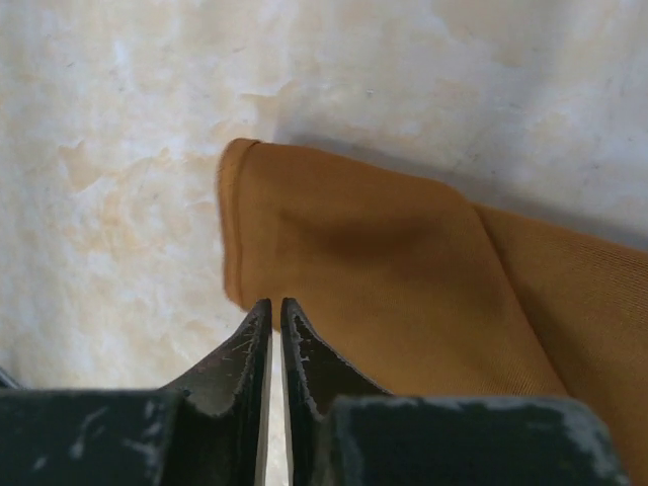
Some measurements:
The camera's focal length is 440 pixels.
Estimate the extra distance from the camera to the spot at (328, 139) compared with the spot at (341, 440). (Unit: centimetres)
13.7

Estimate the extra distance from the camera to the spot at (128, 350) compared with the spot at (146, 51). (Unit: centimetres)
7.5

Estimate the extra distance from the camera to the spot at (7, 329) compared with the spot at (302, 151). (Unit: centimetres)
21.6

